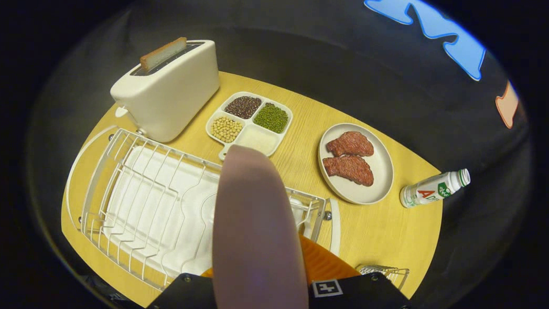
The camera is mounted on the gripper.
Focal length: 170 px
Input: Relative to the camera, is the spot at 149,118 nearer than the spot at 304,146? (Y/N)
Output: Y
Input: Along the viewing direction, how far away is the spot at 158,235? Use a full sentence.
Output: The depth of the spot at 158,235 is 21.7 centimeters.
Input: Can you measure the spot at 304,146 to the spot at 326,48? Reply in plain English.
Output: Straight-line distance, the spot at 304,146 to the spot at 326,48: 29.5 centimeters.
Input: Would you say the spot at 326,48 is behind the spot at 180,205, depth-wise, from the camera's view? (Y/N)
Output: Y
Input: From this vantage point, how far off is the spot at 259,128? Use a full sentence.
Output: The distance between the lens and the spot at 259,128 is 35.3 centimeters.
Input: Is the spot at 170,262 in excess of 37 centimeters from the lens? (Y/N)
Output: N
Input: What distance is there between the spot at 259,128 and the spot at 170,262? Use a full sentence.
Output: The distance separating the spot at 259,128 and the spot at 170,262 is roughly 34.5 centimeters.
